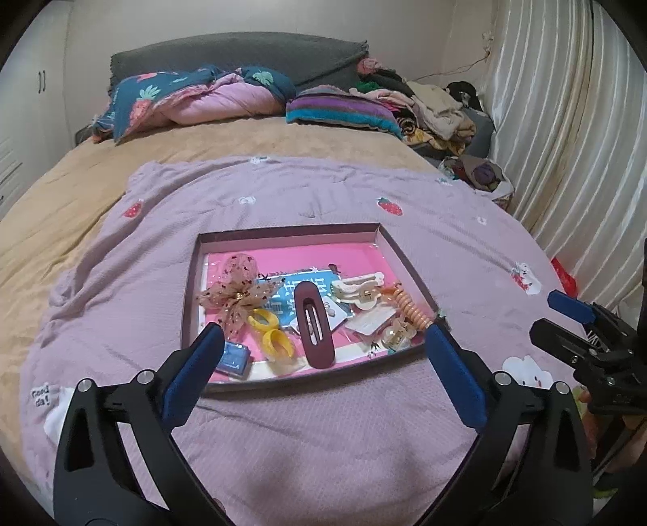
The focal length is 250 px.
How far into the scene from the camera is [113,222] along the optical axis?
346 mm

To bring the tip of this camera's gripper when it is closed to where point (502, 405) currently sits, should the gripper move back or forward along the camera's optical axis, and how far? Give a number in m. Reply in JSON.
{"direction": "back", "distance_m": 0.081}

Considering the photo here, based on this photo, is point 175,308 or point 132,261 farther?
point 132,261

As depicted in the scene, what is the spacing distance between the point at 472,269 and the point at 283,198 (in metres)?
0.41

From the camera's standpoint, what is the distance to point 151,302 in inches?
10.82

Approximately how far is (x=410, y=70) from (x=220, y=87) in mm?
1761

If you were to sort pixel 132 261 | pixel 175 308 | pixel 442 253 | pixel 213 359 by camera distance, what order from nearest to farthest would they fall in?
pixel 213 359 → pixel 175 308 → pixel 132 261 → pixel 442 253

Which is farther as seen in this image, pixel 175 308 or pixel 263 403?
pixel 175 308

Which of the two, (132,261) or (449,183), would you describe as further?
(449,183)

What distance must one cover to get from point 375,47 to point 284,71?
868 millimetres

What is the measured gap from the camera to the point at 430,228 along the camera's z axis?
19.69 inches

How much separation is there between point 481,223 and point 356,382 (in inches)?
21.78

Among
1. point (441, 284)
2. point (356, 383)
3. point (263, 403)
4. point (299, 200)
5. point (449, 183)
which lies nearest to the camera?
point (263, 403)

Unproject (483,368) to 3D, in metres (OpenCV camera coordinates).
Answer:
(0.058, 0.040, 0.069)

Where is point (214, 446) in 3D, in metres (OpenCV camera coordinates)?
(-0.105, 0.183, 0.173)

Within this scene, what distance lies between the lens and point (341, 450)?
7.50 inches

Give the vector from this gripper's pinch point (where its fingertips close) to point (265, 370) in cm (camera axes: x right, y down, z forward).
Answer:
(-6.1, 8.6, 11.3)

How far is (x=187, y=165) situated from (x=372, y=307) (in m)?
0.58

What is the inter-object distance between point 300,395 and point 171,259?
10.66 inches

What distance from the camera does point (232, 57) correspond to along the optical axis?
4.424ft

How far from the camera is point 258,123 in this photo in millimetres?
1036

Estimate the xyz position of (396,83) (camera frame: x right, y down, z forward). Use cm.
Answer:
(56.3, -133.4, 150.5)

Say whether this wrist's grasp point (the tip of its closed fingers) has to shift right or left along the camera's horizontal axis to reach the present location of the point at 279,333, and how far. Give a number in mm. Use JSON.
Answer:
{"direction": "left", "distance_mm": 47}

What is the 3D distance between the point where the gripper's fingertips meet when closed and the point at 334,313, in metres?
0.18

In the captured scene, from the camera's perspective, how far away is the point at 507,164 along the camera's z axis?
143.6 centimetres

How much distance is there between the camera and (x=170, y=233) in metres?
0.37

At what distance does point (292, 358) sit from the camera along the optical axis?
256 mm
